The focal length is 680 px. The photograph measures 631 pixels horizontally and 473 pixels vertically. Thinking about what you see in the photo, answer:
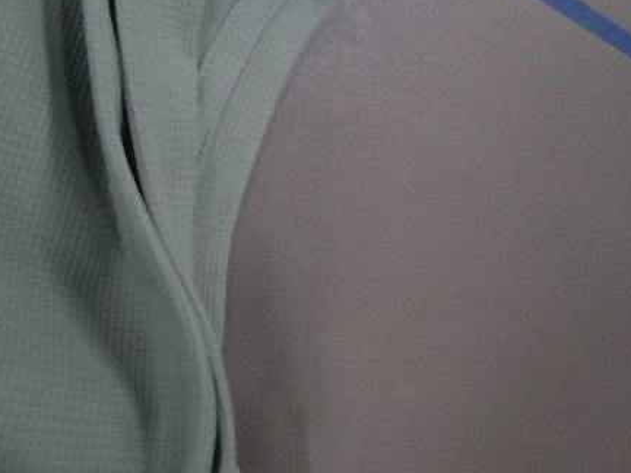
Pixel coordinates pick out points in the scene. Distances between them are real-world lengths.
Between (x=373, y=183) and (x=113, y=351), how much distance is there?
0.094 m

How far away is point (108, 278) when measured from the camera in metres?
0.169

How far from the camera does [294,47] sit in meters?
0.203

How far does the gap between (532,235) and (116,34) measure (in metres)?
0.152

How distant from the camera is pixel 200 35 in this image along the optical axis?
0.627ft

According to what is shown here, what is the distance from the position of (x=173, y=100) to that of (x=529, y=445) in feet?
0.521

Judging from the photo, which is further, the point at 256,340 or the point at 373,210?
the point at 373,210

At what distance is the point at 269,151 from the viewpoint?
19.8 cm

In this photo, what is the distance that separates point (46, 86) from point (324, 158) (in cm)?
8.2

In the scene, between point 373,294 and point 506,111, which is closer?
point 373,294

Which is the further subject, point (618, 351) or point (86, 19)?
point (618, 351)

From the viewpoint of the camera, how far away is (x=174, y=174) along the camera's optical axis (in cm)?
18.1

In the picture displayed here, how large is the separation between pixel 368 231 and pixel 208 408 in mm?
77

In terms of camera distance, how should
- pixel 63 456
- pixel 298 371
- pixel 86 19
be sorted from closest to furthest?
pixel 63 456 < pixel 86 19 < pixel 298 371

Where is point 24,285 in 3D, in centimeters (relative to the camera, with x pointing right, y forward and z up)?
(-7.0, 15.9, -1.2)

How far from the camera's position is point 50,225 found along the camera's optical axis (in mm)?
167

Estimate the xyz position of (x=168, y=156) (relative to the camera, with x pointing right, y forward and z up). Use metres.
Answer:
(-0.040, 0.181, 0.022)

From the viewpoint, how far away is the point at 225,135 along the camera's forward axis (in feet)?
0.627

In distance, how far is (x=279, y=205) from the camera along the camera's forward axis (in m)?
0.198

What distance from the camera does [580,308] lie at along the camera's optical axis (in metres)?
0.245

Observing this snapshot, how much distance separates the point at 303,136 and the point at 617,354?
0.464ft

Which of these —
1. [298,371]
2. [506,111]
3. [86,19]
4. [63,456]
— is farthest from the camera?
[506,111]

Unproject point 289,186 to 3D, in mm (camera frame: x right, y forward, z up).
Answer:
(-8, 201, 15)
